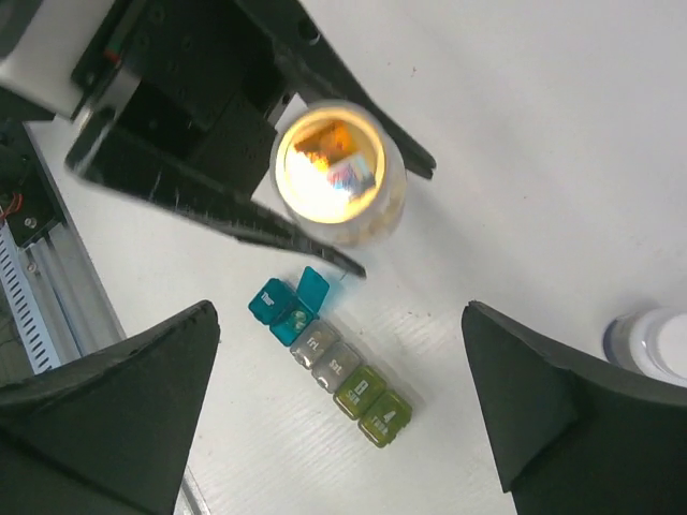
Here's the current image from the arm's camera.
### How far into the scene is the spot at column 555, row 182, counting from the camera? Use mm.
359 mm

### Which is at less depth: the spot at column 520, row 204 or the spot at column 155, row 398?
the spot at column 155, row 398

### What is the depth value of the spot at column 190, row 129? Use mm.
178 mm

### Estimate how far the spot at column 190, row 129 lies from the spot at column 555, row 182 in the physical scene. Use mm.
308 mm

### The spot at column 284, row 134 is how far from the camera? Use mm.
138 mm

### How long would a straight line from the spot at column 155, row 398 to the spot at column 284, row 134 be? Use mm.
88 mm

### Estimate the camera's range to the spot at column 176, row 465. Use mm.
114 mm

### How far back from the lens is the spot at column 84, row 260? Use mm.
488 mm

